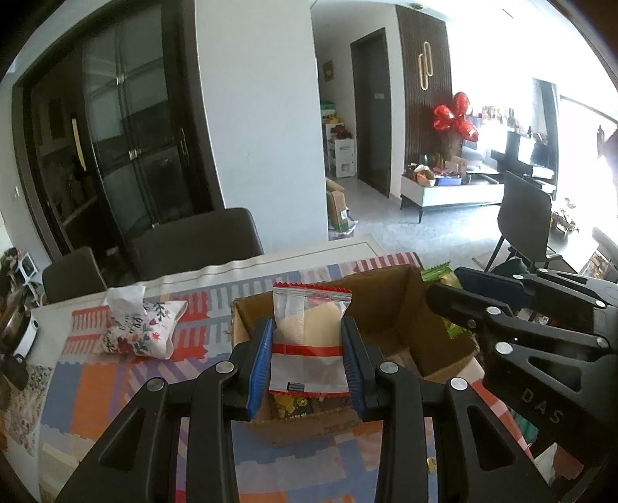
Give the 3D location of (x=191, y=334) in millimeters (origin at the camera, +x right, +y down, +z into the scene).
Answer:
(-221, 137, 408)

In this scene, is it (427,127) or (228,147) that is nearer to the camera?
(228,147)

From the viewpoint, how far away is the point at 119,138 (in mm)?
917

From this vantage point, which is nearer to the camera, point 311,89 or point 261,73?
point 261,73

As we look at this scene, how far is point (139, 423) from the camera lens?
0.048 metres

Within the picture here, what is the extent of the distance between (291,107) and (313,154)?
0.964 ft

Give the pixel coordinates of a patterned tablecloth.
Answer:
[97, 391]

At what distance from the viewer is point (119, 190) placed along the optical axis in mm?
1093

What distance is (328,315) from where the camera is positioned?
0.392 ft

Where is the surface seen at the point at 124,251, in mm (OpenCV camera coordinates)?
(-1271, -80, 1313)

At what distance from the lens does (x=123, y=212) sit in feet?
3.870

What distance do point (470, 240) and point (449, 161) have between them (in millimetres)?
869

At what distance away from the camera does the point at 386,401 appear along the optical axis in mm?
66

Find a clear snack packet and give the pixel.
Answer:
(309, 341)

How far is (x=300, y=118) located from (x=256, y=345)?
4.127 feet

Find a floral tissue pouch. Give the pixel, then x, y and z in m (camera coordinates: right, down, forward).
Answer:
(143,329), at (-0.293, 0.119, 0.344)

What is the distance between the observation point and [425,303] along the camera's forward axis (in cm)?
27.0

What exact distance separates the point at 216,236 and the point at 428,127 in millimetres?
2375

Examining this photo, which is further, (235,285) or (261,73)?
(261,73)

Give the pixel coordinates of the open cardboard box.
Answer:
[410, 306]

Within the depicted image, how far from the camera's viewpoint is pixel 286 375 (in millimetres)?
110
